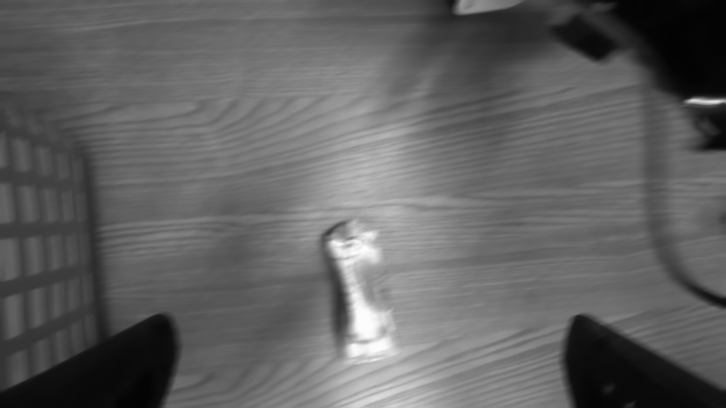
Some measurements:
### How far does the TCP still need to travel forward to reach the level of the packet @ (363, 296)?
Along where the gripper points, the separation between its tips and the packet @ (363, 296) is 0.210 metres.

